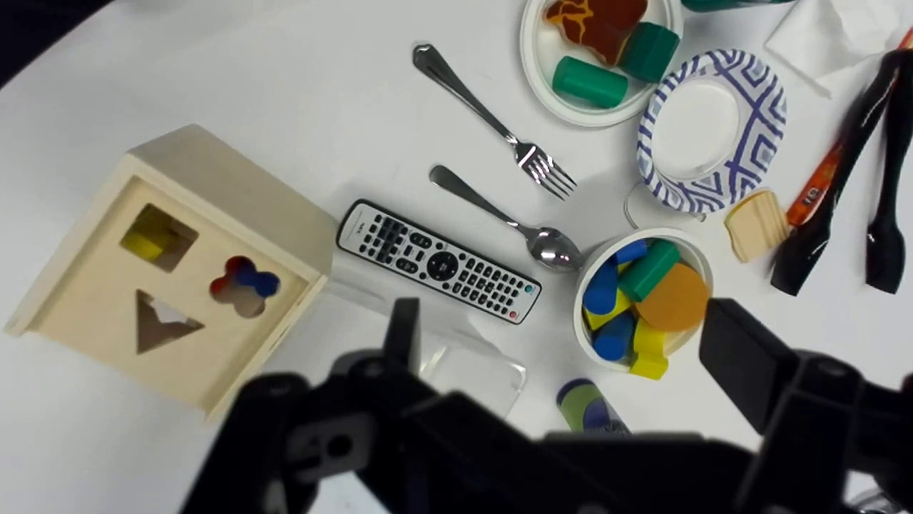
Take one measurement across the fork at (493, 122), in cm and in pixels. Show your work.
True size ≈ 19.3 cm
Opposite edges: (414, 47), (568, 194)
Size in the image = √((568 − 414)² + (194 − 47)²) = 213 px
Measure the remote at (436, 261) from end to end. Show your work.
True size ≈ 20.4 cm
Opposite edges: (344, 220), (532, 305)
Size in the image = √((532 − 344)² + (305 − 220)²) = 206 px
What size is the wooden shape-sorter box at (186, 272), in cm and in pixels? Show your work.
True size ≈ 17.9 cm
Opposite edges: (120, 369), (258, 167)
Size in the image = √((258 − 120)² + (369 − 167)²) = 245 px
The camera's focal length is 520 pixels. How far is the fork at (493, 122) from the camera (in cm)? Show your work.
Distance = focal length × true size / size in the image = 520 × 19.3 / 213 = 47.1 cm
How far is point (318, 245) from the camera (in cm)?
38.8
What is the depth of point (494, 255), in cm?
52.0
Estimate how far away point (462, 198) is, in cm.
48.8
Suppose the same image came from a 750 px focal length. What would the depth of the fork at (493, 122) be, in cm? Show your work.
Distance = focal length × true size / size in the image = 750 × 19.3 / 213 = 68.0 cm
